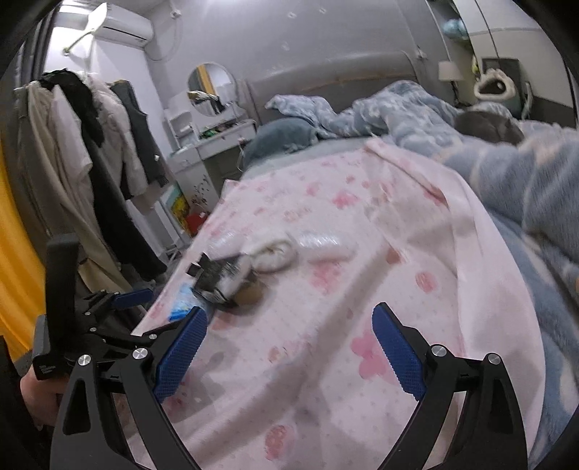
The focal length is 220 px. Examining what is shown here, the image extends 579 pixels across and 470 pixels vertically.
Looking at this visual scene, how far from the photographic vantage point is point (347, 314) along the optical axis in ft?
0.59

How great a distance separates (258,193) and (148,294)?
403 millimetres

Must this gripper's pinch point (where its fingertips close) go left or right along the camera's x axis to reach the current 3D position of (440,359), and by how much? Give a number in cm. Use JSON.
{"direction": "right", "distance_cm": 5.5}

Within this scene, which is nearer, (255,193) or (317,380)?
(317,380)

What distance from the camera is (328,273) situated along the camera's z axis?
0.770ft

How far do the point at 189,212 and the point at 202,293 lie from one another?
173.0 centimetres

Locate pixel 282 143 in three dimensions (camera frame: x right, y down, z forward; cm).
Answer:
(-3.2, -49.0, 101.0)

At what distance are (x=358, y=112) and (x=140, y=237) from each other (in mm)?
993

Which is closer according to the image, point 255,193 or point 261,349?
point 261,349

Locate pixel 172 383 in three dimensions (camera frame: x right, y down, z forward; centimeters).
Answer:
(-4.6, 5.5, 6.6)

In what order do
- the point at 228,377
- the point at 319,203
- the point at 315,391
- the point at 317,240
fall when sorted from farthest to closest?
the point at 319,203, the point at 317,240, the point at 228,377, the point at 315,391

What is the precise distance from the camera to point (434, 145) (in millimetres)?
278

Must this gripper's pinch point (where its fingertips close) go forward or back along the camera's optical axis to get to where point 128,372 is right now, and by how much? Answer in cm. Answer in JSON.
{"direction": "back", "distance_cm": 7.7}

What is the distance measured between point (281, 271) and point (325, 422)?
0.593 ft

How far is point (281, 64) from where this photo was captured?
1429 millimetres

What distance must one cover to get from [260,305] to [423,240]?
0.628 feet

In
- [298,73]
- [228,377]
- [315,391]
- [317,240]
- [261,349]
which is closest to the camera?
[315,391]

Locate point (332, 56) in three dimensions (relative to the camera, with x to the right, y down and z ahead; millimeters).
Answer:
(374, -1596, 1366)

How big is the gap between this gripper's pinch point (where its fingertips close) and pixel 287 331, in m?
0.07

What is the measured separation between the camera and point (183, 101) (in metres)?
1.52

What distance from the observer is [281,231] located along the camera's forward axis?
0.27 metres

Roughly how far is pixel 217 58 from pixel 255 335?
2.16 metres

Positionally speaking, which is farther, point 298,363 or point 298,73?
point 298,73

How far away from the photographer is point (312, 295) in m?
0.22

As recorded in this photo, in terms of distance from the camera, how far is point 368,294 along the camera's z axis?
0.19 meters

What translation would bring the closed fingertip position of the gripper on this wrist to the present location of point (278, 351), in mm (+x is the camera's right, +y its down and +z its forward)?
(-10, 55, 43)

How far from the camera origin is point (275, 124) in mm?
1055
